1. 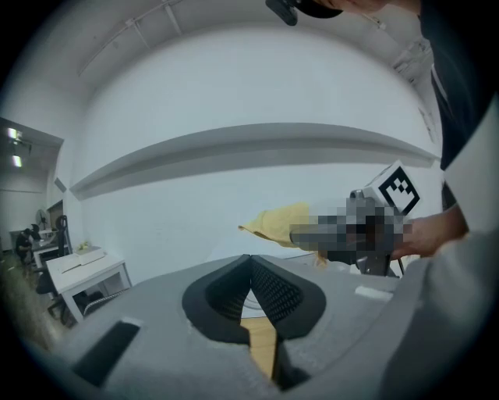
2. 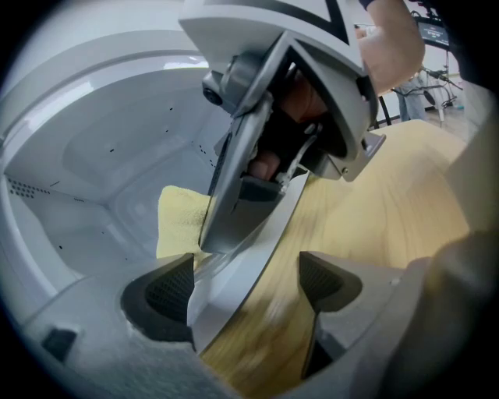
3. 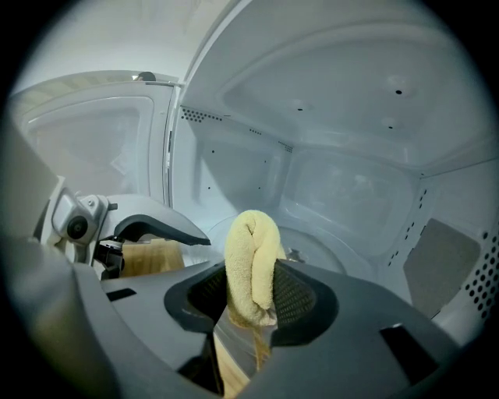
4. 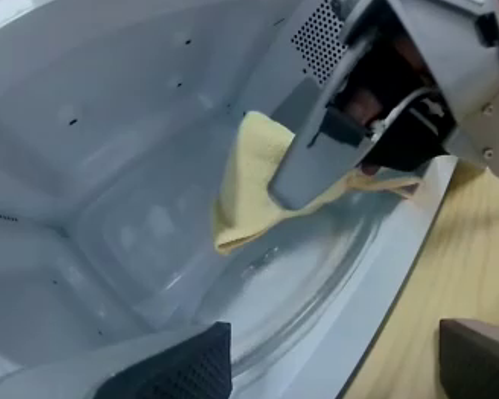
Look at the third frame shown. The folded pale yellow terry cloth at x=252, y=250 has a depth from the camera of 8.5 centimeters.
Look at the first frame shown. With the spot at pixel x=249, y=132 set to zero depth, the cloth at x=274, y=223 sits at -34.2 centimeters.
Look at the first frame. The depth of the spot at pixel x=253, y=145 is 63.1 centimeters.
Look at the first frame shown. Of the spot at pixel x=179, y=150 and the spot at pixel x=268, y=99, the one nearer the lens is the spot at pixel x=268, y=99.
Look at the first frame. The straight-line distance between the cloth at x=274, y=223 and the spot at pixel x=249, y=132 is 50.0 centimeters.
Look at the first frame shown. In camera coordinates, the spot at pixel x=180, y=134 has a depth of 47.5 centimeters.
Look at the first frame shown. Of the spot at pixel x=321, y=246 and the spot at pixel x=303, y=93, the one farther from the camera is the spot at pixel x=303, y=93.
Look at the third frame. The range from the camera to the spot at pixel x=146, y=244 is 16.0 centimeters.
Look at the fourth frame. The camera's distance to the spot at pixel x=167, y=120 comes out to 29.3 centimeters.
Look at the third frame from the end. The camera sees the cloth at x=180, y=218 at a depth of 9.7 centimeters.
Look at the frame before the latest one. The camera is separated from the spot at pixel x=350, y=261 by 14.8 centimeters.
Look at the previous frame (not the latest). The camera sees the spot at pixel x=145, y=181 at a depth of 13.0 centimeters.
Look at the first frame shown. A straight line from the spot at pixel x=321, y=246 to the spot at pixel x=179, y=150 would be 77.2 centimeters long.
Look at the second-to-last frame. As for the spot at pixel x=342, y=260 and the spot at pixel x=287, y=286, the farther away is the spot at pixel x=342, y=260.
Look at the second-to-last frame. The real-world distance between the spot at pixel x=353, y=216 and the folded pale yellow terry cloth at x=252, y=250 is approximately 23.8 centimeters.
